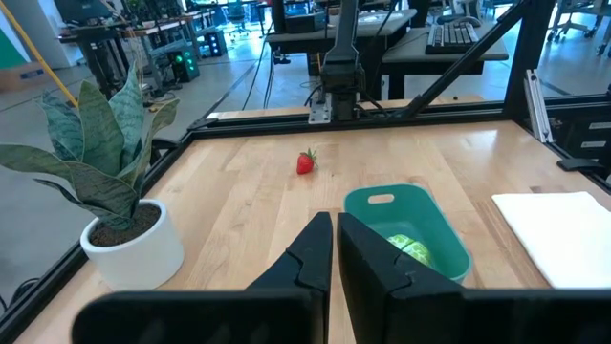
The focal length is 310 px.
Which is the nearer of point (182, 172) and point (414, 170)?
point (414, 170)

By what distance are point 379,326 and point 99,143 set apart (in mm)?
328

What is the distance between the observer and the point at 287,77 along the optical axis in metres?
3.956

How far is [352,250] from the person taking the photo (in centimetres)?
8.2

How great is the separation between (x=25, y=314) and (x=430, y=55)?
1048 mm

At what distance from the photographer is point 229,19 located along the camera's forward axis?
5.501 metres

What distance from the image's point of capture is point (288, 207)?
478 mm

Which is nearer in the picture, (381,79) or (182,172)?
(182,172)

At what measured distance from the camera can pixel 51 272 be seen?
0.382m

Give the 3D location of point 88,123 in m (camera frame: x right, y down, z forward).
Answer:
(-0.199, -0.044, 0.283)

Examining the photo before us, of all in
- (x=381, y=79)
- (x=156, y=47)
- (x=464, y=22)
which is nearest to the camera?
(x=381, y=79)

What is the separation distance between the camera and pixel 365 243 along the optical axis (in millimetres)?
80

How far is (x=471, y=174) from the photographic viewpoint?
50.2cm

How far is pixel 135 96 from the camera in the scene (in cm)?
35.6

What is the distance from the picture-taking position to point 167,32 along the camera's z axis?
4648 millimetres

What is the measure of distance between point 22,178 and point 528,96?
10.919ft

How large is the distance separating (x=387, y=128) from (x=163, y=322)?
693mm

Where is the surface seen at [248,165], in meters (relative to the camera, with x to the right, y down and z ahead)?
(-0.112, -0.012, 0.607)

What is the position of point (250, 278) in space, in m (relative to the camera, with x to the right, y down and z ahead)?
(-0.065, 0.127, 0.366)

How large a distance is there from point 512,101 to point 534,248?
16.46 inches

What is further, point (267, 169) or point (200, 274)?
point (267, 169)

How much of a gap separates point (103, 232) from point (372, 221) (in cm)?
32.8

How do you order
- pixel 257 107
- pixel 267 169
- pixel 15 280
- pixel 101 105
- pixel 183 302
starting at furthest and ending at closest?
pixel 257 107 > pixel 15 280 > pixel 267 169 > pixel 101 105 > pixel 183 302
